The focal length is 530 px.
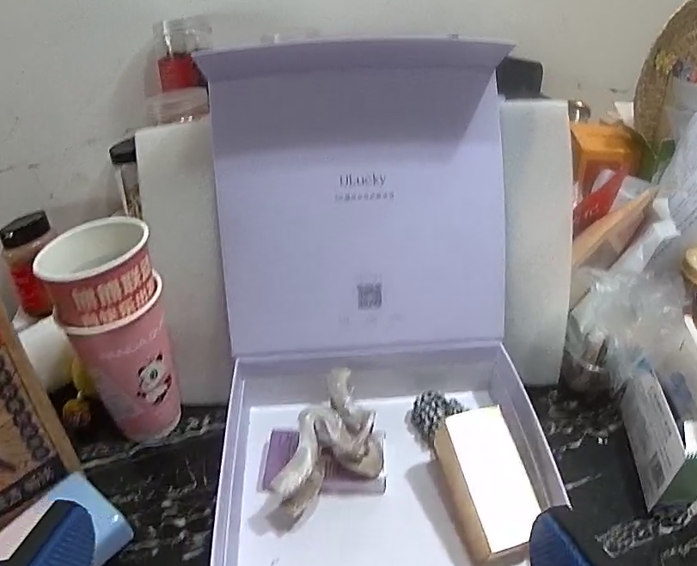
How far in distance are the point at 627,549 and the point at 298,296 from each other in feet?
1.061

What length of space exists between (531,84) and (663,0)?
0.553 meters

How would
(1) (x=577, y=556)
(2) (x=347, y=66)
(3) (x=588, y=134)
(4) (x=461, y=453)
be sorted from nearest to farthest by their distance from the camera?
(1) (x=577, y=556) < (4) (x=461, y=453) < (2) (x=347, y=66) < (3) (x=588, y=134)

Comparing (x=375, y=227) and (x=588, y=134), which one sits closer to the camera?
(x=375, y=227)

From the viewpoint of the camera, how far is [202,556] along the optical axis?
32.6cm

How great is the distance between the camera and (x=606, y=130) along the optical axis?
2.004 feet

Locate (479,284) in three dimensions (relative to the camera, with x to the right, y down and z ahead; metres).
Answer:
(0.107, 0.000, 0.420)

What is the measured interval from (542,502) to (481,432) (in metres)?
0.068

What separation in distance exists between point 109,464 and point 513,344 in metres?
0.364

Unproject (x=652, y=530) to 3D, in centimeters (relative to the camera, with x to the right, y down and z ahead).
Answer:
(24.1, 18.0, 32.6)

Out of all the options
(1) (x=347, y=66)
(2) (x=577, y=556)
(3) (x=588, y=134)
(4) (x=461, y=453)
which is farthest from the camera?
(3) (x=588, y=134)

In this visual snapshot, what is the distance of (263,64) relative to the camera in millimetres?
361

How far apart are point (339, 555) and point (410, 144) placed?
306mm

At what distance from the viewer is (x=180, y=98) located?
0.423m

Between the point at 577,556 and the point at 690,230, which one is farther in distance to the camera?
the point at 690,230

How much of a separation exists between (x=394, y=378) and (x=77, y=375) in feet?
0.946

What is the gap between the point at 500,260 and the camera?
16.41 inches

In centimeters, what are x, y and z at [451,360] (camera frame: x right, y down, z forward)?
(8.7, 6.4, 43.5)

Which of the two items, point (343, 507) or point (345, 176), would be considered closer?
point (343, 507)

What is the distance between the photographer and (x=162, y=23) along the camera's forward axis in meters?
0.451

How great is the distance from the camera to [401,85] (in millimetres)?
390

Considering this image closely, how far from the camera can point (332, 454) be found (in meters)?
0.376

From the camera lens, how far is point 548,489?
0.322 m
